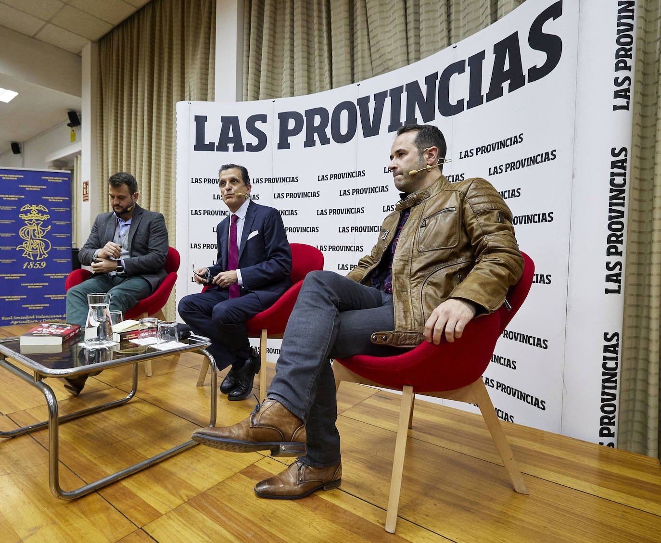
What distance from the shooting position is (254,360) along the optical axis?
2.20 m

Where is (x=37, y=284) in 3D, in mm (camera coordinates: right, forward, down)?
(-3406, 4332, 146)

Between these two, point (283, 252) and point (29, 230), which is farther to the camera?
point (29, 230)

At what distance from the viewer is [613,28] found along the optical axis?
147cm

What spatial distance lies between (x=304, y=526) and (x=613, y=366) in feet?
4.32

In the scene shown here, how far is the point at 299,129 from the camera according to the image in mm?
2936

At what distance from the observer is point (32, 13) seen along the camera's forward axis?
169 inches

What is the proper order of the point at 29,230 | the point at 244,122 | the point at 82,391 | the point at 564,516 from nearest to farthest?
the point at 564,516 → the point at 82,391 → the point at 244,122 → the point at 29,230

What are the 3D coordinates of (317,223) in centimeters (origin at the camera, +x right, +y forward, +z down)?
(-10, 289, -37)

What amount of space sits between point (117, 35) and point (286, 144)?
3.54m

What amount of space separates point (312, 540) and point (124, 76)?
546 cm

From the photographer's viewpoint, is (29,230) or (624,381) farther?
(29,230)

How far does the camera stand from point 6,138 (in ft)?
24.8

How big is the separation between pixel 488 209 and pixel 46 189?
5.10 metres

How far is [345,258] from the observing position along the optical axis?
2.72 metres

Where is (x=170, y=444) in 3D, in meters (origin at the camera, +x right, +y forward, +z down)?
(-0.66, 1.52, 0.71)

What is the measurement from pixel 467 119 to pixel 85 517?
240cm

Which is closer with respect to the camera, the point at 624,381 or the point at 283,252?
the point at 624,381

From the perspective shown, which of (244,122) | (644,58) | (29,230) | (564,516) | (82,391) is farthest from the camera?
(29,230)

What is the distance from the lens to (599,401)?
1.52 meters

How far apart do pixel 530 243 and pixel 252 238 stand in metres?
1.51

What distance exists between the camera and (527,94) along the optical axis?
1805 millimetres

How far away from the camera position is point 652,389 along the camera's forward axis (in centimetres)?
150
